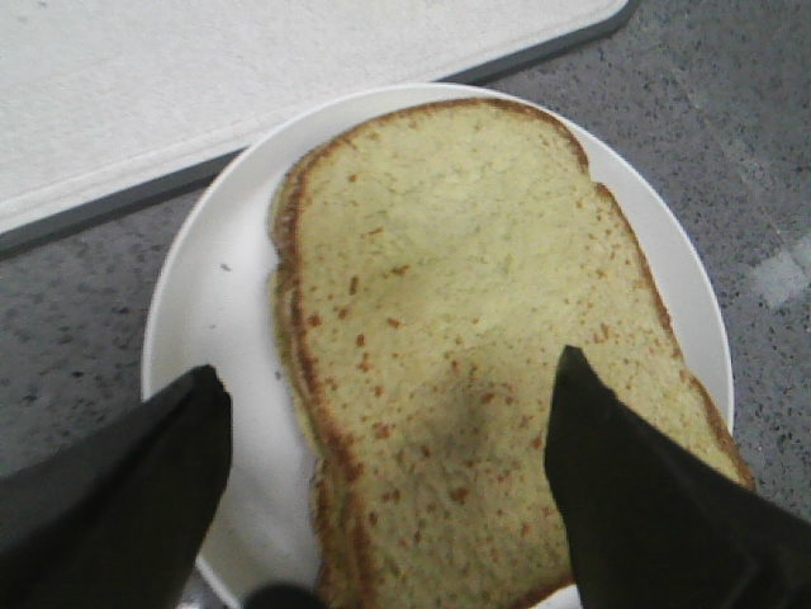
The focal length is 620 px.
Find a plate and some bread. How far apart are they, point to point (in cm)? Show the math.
Plate: pixel (209, 311), depth ≈ 18.8 cm
Bread: pixel (451, 246), depth ≈ 17.0 cm
Difference across the image ≈ 7.4 cm
Depth difference = 18.8 - 17.0 = 1.8 cm
Total distance = √(difference across the image² + depth difference²) = √(7.4² + 1.8²) = 7.6 cm
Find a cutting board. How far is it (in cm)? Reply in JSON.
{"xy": [131, 100], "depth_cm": 20.1}
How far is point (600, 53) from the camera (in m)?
0.26
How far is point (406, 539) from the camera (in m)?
0.15
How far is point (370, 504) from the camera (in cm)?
14.9
